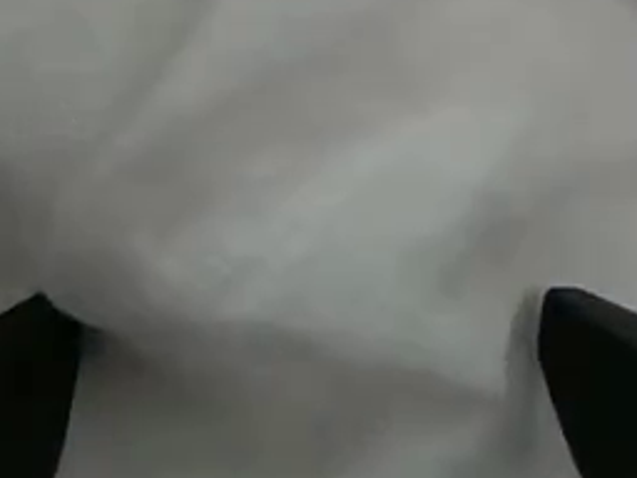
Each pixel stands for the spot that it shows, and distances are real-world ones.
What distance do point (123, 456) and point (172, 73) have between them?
0.050 meters

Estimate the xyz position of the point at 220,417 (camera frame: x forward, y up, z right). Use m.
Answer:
(0.105, -0.023, -0.013)

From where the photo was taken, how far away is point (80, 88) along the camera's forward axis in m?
0.098

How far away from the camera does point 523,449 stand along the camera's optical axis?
108mm

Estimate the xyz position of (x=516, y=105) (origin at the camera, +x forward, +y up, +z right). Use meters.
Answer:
(0.108, 0.018, 0.026)

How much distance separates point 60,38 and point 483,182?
57mm

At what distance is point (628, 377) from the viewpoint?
0.292 feet

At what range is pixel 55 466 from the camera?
0.092m

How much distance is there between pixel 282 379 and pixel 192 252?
0.065 ft

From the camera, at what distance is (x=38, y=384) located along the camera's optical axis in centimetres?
8.5

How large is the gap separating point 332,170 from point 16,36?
1.68 inches

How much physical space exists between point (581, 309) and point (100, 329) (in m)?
0.059

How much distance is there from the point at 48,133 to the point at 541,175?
0.066 meters

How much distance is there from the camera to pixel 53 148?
3.88 inches

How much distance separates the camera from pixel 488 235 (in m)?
0.110

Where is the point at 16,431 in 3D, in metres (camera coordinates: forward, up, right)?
(0.079, -0.019, -0.030)

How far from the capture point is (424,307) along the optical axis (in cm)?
10.3

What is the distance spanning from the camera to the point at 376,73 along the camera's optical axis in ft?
0.342
